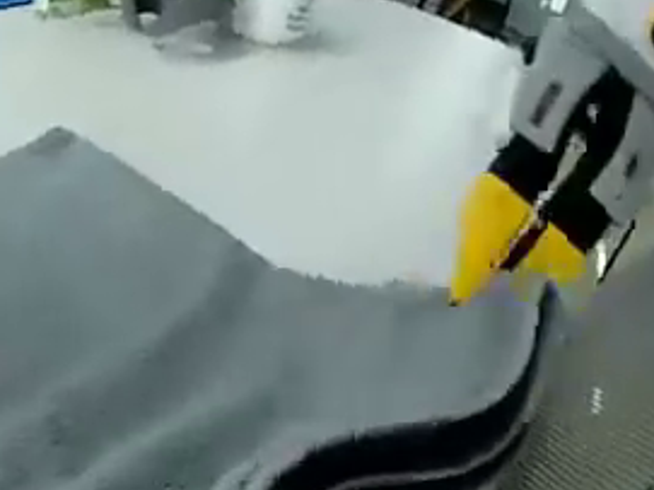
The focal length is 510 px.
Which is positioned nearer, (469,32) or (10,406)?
(10,406)

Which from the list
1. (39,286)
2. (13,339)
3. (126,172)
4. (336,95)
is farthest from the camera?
(336,95)

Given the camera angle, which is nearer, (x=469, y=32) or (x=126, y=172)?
(x=126, y=172)

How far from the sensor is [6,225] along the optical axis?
24.0 centimetres

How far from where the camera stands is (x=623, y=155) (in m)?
0.189

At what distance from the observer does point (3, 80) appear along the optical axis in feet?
1.391

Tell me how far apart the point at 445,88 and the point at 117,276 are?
2.118 feet

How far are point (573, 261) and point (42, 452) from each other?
21.3 cm

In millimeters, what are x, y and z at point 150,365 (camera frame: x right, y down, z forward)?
(-72, 49, 197)

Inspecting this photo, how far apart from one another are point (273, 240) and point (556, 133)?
18.3 centimetres

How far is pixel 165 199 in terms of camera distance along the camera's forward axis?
29.2 centimetres

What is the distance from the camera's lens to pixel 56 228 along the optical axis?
0.250 metres

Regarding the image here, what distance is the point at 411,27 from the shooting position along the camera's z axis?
116.9 centimetres

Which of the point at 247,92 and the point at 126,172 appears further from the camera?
the point at 247,92

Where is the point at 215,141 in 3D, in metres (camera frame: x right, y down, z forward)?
(-0.088, -0.086, 0.404)

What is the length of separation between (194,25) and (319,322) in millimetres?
470

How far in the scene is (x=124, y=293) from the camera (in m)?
0.227

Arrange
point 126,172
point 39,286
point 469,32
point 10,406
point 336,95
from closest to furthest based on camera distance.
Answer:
1. point 10,406
2. point 39,286
3. point 126,172
4. point 336,95
5. point 469,32

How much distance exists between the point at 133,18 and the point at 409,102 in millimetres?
376

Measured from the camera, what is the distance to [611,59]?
18.5cm

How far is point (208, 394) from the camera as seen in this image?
0.198 meters

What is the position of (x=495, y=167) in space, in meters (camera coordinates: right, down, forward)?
(0.065, -0.031, 0.188)

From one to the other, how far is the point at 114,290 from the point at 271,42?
0.541 meters
